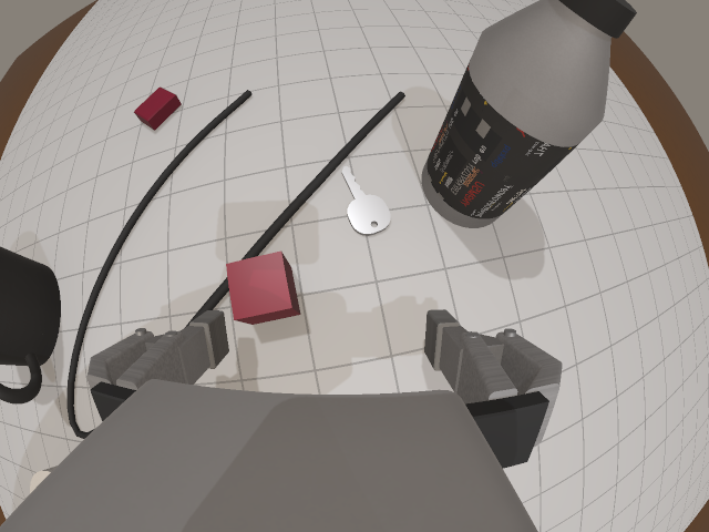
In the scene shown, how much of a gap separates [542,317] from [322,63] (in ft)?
0.83

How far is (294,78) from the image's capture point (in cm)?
20.5

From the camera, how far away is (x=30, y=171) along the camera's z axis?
0.18m

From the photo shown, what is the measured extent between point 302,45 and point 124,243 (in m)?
0.22

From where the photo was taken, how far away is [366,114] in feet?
0.64

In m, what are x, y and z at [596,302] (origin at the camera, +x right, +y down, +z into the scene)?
(0.176, 0.026, 0.168)

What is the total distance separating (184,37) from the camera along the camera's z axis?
0.23 m

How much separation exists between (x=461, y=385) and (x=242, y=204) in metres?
0.15

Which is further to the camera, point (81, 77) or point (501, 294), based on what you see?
point (81, 77)

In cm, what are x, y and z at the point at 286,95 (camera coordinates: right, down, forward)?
(-5.2, -12.9, 19.9)

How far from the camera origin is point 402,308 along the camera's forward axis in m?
0.16

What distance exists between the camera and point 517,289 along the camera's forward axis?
0.550 ft

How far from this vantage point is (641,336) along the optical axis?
16.2 cm

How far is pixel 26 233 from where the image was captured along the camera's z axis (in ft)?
0.53

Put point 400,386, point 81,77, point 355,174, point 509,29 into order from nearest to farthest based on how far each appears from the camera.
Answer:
1. point 509,29
2. point 400,386
3. point 355,174
4. point 81,77

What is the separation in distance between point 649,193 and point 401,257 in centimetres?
29.7

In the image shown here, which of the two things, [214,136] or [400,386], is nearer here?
[400,386]
